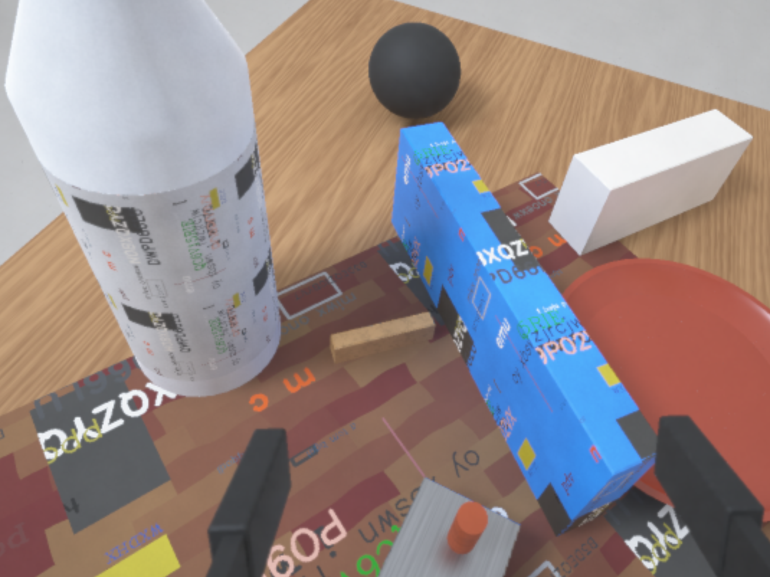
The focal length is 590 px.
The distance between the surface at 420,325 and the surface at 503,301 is 67 mm.
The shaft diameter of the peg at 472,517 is 11 mm.
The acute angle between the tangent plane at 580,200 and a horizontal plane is 90 deg.
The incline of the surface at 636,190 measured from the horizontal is 90 deg.
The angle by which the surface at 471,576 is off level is 0 deg.
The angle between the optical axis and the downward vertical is 38 deg.
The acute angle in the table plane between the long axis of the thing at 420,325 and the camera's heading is 68 deg.
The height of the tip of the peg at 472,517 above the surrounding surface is 24 mm.
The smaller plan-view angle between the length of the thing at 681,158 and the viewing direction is 58 deg.
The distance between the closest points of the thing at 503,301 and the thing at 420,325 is 10 mm.
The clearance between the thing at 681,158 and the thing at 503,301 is 74 mm.
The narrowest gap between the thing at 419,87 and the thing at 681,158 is 110 mm.
